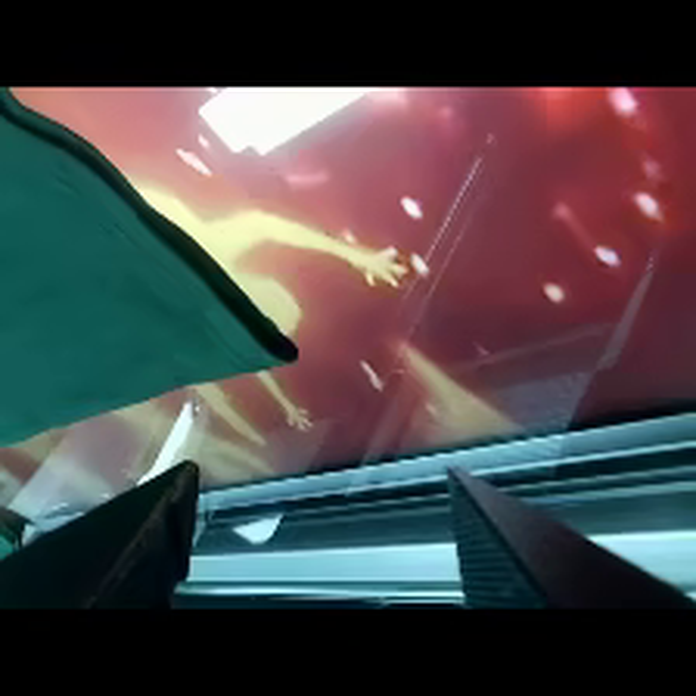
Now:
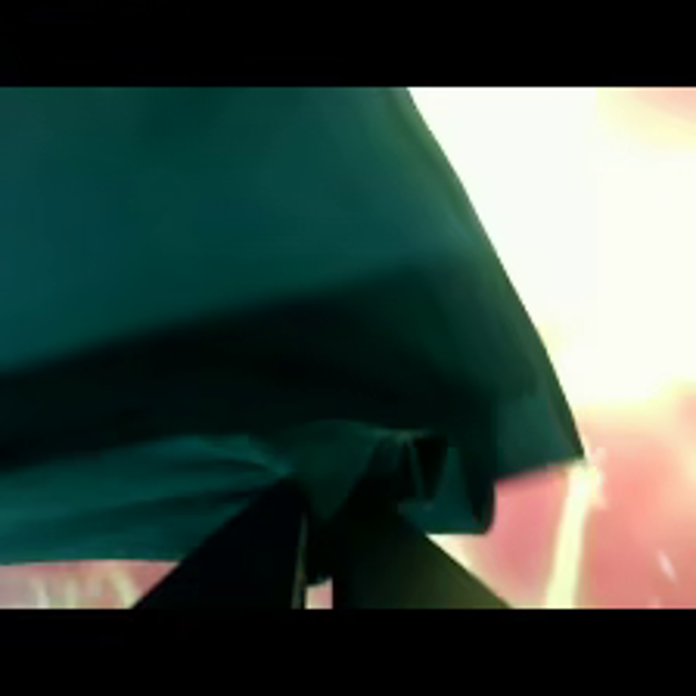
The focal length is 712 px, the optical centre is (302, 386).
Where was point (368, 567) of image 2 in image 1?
on the gripper
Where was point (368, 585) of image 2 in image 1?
on the gripper
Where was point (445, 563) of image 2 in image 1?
on the gripper
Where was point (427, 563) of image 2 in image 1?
on the gripper
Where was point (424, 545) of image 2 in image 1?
on the gripper
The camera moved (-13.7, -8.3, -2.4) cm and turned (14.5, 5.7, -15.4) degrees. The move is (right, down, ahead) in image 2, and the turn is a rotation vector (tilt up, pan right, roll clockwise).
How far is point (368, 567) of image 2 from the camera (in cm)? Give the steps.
Same point in image 1: it moves with the camera, so can't triangulate
Estimated depth ≈ 10.3 cm
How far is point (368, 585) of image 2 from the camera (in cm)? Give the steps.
Same point in image 1: it moves with the camera, so can't triangulate
Estimated depth ≈ 9.8 cm
